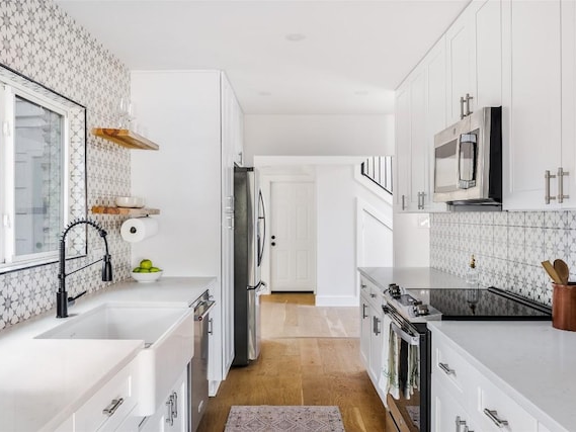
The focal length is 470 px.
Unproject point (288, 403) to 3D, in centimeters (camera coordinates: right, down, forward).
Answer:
(0, 135, 339)

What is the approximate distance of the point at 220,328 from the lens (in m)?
3.54

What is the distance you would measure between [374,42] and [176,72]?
1.50 meters

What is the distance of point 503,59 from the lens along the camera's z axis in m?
2.08

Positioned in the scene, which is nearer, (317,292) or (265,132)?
(265,132)

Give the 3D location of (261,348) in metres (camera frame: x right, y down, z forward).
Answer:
(-0.27, 1.34, 4.74)

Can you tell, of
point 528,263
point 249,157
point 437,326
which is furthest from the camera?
point 249,157

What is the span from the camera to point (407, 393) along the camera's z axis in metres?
2.34

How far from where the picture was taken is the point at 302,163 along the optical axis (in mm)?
6012

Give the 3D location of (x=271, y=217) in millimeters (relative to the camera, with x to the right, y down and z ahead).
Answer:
(-277, 17, 7985)

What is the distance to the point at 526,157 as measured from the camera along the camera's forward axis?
6.16ft

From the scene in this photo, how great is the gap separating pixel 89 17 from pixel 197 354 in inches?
80.1

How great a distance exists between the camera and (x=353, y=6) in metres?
2.51

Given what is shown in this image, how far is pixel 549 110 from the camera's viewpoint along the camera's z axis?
1.71 m

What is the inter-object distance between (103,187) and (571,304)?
8.75 ft

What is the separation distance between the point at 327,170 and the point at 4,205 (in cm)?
500

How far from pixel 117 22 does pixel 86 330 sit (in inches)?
68.3

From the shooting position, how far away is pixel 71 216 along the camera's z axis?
8.90 ft

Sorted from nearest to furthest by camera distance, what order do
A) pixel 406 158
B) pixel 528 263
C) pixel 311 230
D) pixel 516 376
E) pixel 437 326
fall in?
pixel 516 376 < pixel 437 326 < pixel 528 263 < pixel 406 158 < pixel 311 230

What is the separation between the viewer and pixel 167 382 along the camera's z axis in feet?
6.31

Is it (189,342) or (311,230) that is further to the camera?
(311,230)

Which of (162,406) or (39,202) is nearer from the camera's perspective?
(162,406)

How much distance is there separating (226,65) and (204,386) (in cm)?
227
